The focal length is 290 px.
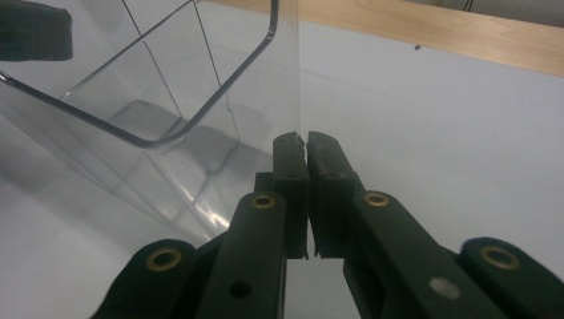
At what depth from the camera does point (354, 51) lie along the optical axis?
0.699ft

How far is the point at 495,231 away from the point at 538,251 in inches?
0.64

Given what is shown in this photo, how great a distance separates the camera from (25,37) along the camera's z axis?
0.131 meters

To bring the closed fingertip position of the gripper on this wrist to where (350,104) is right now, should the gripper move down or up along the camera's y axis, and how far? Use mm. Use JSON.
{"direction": "up", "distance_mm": 41}

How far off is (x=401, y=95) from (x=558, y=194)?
9.2cm

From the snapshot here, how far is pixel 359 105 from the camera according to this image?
180mm

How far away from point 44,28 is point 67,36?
0.044 ft

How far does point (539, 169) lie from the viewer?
14.5 cm

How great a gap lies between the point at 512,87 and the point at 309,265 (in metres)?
0.171

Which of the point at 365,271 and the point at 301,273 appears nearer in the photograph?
the point at 365,271

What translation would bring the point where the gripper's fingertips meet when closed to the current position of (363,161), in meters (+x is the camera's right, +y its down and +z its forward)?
(0.035, -0.005, 0.042)

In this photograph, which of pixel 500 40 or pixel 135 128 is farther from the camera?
pixel 500 40

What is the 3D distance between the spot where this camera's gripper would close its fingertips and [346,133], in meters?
0.065

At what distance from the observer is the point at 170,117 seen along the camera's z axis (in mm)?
190

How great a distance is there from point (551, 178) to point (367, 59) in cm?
12.6

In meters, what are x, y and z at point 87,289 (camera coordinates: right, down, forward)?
(-0.086, 0.057, 0.127)

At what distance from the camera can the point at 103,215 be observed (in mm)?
147

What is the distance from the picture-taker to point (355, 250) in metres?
0.076

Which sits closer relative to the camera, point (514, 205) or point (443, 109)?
point (514, 205)

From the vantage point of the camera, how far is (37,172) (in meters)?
0.167

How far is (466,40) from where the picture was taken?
246 mm

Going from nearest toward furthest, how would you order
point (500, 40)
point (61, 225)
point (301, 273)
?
point (301, 273) → point (61, 225) → point (500, 40)

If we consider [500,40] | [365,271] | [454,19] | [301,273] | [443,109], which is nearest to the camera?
[365,271]

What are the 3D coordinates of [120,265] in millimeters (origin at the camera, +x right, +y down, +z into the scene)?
(-74, 49, 132)

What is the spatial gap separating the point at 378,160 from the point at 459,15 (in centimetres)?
21.0

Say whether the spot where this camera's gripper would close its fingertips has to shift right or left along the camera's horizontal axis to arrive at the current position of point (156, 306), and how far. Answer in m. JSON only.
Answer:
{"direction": "left", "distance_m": 0.030}

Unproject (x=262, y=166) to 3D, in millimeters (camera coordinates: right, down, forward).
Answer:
(-11, 4, 164)
